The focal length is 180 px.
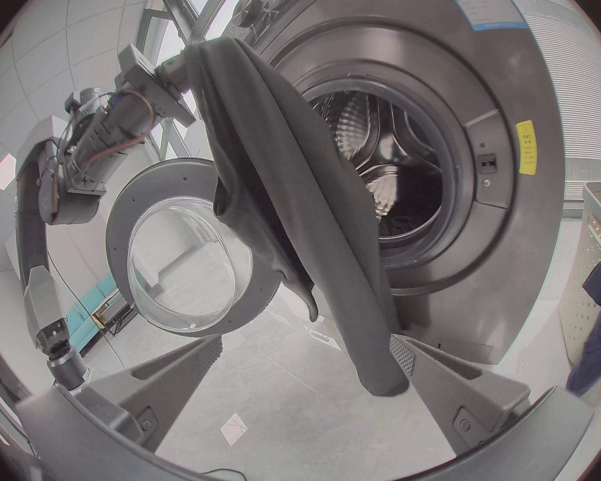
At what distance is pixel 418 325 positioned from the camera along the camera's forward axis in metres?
0.33

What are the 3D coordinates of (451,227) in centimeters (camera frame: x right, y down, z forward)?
(19.6, -1.8, 19.2)

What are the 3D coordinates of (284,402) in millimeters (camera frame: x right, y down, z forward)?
(-48, 476, 416)

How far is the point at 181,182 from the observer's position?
0.32 meters

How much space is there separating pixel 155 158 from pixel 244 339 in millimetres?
3968

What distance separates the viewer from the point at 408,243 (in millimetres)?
301

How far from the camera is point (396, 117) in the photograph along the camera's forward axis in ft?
1.18

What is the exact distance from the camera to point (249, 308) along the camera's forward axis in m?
0.44

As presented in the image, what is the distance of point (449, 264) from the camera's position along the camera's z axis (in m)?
0.22

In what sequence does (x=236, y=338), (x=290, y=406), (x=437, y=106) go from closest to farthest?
(x=437, y=106)
(x=290, y=406)
(x=236, y=338)

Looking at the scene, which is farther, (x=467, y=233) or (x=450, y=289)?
(x=450, y=289)

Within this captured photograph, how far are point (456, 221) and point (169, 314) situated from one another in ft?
1.97

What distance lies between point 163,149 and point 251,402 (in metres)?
3.74

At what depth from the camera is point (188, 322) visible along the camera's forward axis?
39.2 centimetres

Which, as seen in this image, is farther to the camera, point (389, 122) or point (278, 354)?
point (278, 354)

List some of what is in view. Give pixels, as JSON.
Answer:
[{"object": "door", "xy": [183, 258]}]

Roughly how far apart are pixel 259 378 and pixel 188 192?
61.3 centimetres

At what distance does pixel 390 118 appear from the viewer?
37.1cm
